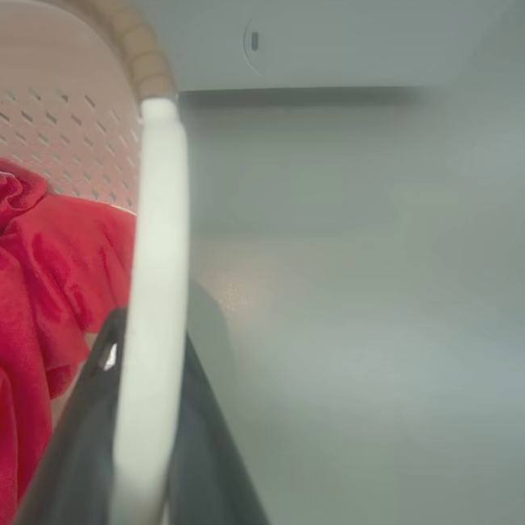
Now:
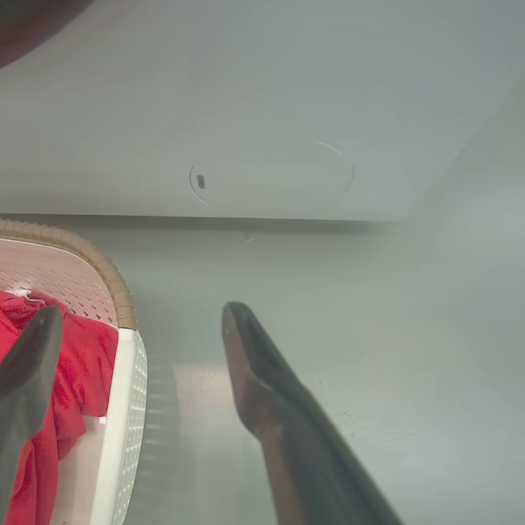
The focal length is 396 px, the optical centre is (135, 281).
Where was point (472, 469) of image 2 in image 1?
out of view
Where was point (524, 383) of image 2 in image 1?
out of view
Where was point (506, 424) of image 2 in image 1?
out of view
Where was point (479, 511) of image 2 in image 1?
out of view
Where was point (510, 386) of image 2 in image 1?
out of view
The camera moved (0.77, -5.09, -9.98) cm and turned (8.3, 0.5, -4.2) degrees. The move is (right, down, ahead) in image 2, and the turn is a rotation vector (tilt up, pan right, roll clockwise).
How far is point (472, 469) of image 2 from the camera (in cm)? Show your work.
Match in image 1: out of view, so can't triangulate
Depth by eye ≈ 22.5 cm
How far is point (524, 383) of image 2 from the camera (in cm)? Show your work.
Match in image 1: out of view, so can't triangulate
Depth by eye ≈ 22.2 cm
